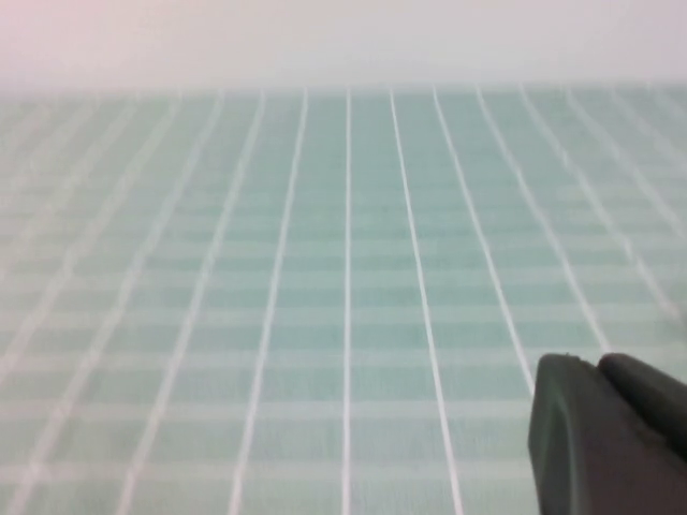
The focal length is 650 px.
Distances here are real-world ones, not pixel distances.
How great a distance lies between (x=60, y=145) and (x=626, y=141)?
507 mm

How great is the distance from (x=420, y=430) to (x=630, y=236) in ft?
0.735

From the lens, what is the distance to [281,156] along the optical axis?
22.48 inches

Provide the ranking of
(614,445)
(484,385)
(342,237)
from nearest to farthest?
1. (614,445)
2. (484,385)
3. (342,237)

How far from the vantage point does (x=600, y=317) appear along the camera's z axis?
373 millimetres

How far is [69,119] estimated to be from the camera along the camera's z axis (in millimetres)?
659

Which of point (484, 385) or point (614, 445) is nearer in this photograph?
point (614, 445)

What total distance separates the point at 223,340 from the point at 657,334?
0.791ft

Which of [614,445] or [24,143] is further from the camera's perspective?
[24,143]

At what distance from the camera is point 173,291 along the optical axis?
413mm

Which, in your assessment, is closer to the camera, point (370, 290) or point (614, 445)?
point (614, 445)

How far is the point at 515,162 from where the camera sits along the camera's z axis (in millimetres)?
539

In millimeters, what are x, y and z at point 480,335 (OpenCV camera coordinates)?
(79, 39, 365)

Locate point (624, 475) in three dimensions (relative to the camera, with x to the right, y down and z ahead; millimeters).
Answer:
(33, 24, 75)

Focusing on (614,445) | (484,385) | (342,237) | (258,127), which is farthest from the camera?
(258,127)

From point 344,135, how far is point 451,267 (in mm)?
230

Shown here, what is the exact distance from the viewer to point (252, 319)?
0.386m

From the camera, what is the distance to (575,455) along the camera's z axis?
80 millimetres

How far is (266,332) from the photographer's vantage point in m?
0.376

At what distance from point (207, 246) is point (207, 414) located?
0.160 metres

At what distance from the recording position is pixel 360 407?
0.325m

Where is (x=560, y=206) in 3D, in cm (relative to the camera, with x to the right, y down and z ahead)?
(16.2, -4.4, 47.5)

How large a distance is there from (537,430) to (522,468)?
0.196 m
